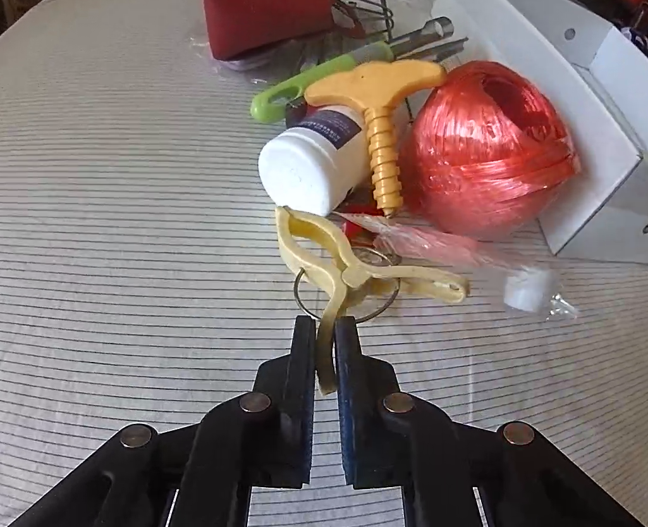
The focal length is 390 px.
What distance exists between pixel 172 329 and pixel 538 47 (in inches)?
12.59

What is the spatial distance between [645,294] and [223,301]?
1.093 ft

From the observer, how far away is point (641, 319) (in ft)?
0.78

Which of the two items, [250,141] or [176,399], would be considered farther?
[250,141]

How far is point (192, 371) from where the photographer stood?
15.8 centimetres

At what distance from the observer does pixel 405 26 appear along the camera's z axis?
39.9cm

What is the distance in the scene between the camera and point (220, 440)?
0.232 ft

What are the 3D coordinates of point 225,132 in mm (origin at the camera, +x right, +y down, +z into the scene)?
(-64, -84, 236)

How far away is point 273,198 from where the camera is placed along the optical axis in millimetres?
210

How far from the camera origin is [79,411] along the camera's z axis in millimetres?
135

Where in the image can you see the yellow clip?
(363,267)

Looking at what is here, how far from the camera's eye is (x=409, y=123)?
0.21 m

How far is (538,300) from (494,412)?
6.1 centimetres

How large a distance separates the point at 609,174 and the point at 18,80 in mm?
443

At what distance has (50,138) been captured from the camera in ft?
0.66

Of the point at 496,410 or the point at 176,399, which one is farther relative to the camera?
the point at 496,410

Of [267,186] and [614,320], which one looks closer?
[267,186]

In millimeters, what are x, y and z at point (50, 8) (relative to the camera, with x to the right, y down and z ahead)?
(-312, -276, 286)
